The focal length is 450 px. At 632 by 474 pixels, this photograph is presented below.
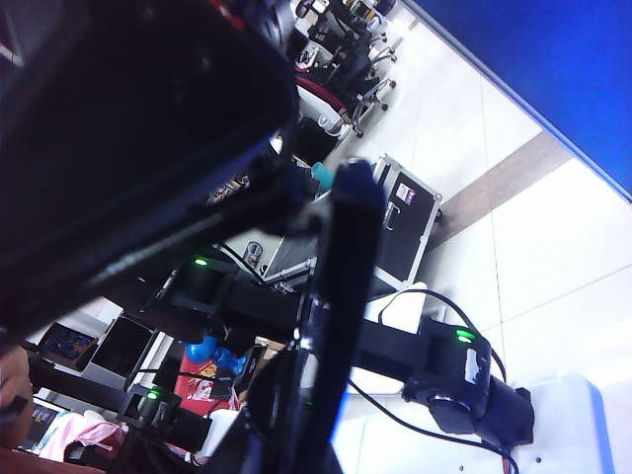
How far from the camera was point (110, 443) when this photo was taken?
1.41m

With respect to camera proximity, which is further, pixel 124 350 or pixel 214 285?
pixel 124 350

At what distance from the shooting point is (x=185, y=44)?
0.10 metres

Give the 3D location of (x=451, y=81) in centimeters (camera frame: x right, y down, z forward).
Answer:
(96.8, -114.8, 335.7)

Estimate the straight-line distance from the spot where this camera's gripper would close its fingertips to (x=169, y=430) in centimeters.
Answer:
70.7

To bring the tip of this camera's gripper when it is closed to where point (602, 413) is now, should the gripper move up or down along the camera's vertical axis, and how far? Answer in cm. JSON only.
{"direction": "down", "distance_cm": 12.2}

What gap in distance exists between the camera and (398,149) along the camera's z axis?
11.526 ft

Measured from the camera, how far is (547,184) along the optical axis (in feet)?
5.76

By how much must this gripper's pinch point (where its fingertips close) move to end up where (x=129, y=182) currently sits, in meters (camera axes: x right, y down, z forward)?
(-0.028, -0.048, -0.008)

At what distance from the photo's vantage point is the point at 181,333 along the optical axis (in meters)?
0.46

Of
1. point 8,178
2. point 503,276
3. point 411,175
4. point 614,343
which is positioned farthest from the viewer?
point 411,175

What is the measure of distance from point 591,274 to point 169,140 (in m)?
1.51

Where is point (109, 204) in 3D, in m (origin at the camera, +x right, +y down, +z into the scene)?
(-0.040, -0.006, 0.084)

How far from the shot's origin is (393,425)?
0.62 metres

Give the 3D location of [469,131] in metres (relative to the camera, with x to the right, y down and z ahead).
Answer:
(0.864, -0.607, 2.635)

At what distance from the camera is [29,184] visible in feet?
0.26

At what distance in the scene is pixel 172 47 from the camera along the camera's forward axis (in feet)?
0.33

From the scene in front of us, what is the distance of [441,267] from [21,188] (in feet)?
6.85

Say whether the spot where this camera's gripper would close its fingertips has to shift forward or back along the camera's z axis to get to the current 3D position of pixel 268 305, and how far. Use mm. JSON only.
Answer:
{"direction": "forward", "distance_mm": 356}

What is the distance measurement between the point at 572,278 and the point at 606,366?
1.086 ft

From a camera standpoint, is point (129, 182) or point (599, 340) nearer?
point (129, 182)

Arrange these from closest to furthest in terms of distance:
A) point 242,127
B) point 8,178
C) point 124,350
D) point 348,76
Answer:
point 8,178 < point 242,127 < point 124,350 < point 348,76

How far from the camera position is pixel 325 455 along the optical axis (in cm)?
7.8

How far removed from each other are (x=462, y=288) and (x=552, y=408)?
1.47 m

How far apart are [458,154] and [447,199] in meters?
0.35

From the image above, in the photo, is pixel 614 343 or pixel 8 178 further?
pixel 614 343

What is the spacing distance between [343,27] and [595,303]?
4.21 m
